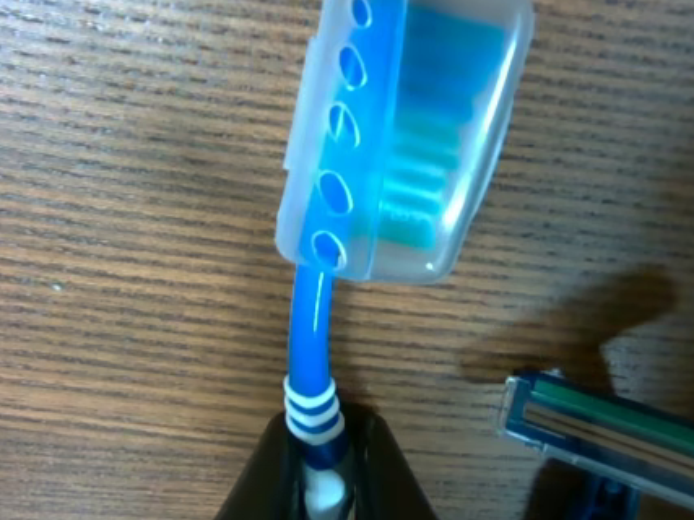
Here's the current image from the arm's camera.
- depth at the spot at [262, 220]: 80 millimeters.
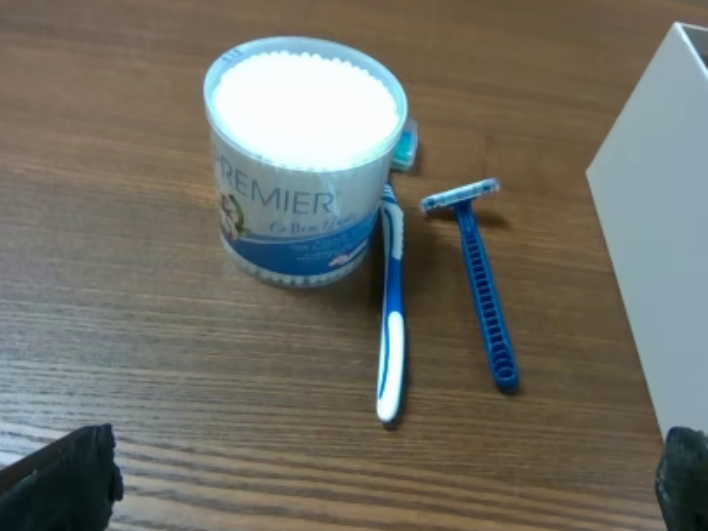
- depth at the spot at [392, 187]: 314 millimeters.
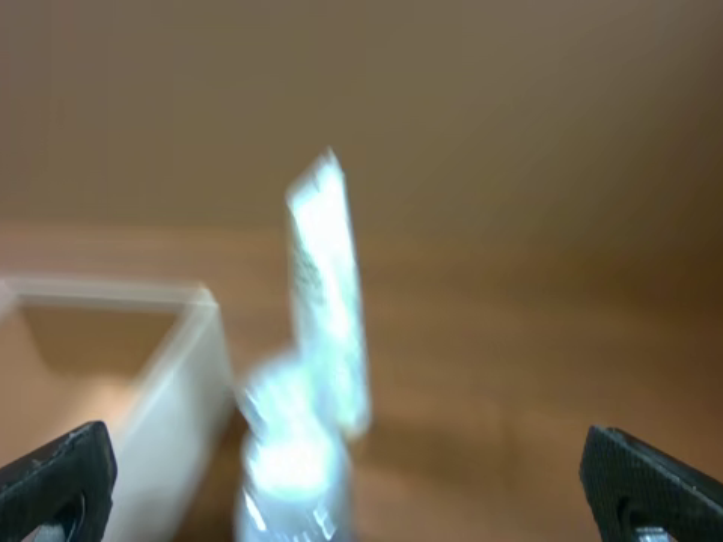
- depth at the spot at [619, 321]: 501 millimeters.
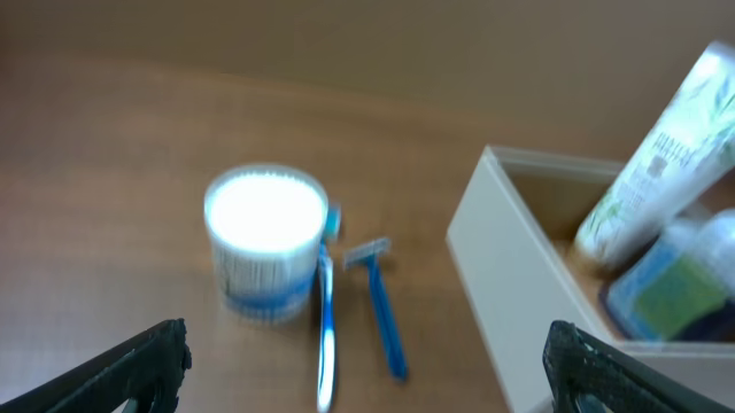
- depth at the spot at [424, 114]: 597 millimeters.
